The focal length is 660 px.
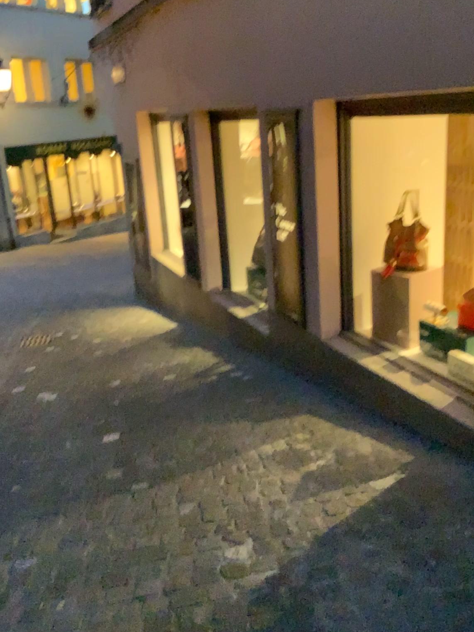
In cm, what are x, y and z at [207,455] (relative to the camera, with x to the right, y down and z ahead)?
(-15, 71, 340)

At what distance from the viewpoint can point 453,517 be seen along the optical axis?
2552mm

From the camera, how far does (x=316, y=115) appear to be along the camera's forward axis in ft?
12.8

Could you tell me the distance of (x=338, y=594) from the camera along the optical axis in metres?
2.15

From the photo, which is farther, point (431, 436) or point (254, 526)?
point (431, 436)

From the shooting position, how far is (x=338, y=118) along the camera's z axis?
3.88 m

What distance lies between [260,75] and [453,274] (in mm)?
1898

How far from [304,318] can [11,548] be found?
2383mm

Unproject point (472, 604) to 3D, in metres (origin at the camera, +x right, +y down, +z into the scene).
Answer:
(0.71, 0.87, 2.04)

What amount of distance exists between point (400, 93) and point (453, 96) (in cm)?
29

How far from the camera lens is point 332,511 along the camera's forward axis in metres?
2.71

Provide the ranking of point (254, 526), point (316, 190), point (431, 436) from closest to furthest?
point (254, 526) → point (431, 436) → point (316, 190)

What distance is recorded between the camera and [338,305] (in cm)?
430

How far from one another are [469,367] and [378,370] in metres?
0.50

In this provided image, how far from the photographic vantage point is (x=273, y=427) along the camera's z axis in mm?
3702

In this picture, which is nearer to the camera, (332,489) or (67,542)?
(67,542)

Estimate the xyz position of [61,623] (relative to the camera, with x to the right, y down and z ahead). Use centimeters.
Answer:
(-57, 99, 218)

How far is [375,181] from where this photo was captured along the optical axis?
4.17 m

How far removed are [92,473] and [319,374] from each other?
177 centimetres

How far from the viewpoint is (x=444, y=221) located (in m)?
4.45

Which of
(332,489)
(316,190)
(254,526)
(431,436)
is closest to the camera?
(254,526)

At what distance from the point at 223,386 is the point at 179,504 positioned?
166 cm
